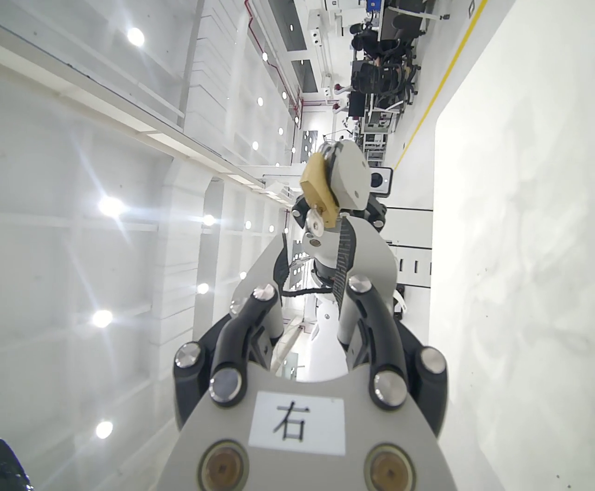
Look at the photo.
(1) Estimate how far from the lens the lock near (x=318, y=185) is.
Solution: 0.19 metres
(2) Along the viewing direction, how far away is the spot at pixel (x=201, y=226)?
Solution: 4.79 metres
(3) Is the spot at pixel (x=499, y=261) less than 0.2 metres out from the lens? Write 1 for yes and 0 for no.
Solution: 0
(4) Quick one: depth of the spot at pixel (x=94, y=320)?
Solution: 3.01 metres
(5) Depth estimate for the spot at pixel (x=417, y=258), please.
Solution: 2.00 metres
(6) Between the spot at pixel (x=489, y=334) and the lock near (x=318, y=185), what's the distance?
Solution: 0.35 metres
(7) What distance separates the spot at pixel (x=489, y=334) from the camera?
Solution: 0.31 metres
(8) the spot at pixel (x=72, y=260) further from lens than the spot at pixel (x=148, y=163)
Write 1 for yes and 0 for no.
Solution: 0
